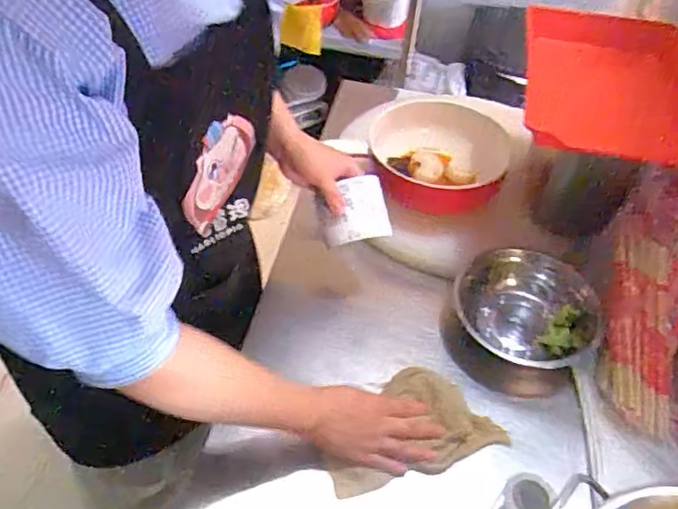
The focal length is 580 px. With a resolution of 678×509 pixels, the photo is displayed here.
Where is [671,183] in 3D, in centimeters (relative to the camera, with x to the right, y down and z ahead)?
(40.9, -8.7, 71.5)

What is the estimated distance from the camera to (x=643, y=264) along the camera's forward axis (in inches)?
28.18

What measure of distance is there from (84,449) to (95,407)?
69 mm

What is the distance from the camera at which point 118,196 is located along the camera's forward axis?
16.04 inches

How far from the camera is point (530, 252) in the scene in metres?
0.789

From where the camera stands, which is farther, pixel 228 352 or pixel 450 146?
pixel 450 146

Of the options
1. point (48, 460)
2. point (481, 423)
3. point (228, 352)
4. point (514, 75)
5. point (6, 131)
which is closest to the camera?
point (6, 131)

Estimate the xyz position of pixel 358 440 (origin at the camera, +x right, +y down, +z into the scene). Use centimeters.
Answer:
(2.1, 19.6, 60.5)

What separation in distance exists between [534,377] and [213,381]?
0.422m

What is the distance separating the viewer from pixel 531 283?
2.576ft

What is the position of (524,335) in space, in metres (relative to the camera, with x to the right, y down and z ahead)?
(0.248, 0.108, 0.770)

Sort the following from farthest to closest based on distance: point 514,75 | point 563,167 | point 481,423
point 514,75
point 563,167
point 481,423

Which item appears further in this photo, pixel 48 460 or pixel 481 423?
pixel 48 460

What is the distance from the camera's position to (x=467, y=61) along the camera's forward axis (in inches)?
75.05

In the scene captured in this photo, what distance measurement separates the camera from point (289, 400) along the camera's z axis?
56.2cm

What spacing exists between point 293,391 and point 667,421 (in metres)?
0.421

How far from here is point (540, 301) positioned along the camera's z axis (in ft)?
2.539

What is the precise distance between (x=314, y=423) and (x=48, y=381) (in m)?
0.483

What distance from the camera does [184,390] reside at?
1.631 ft

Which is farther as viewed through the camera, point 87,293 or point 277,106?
point 277,106

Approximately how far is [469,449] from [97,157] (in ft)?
1.590

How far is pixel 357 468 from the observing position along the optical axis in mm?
629

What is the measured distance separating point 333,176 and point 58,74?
438mm
